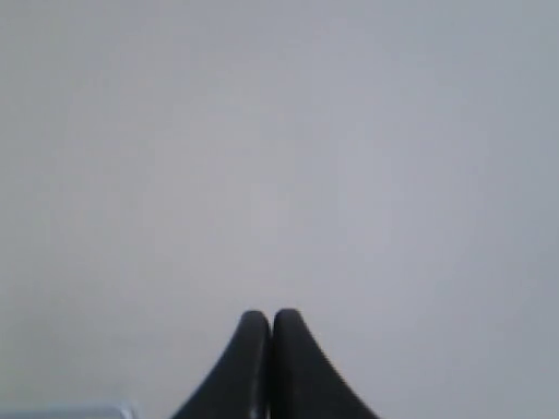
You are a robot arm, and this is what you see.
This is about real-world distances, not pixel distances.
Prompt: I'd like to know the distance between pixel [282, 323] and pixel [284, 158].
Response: 20.9 inches.

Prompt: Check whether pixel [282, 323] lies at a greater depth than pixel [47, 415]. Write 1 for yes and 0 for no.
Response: 0

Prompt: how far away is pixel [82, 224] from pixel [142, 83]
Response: 7.3 inches.

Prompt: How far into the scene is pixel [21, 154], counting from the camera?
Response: 25.5 inches.

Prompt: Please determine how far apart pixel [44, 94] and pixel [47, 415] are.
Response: 15.6 inches.

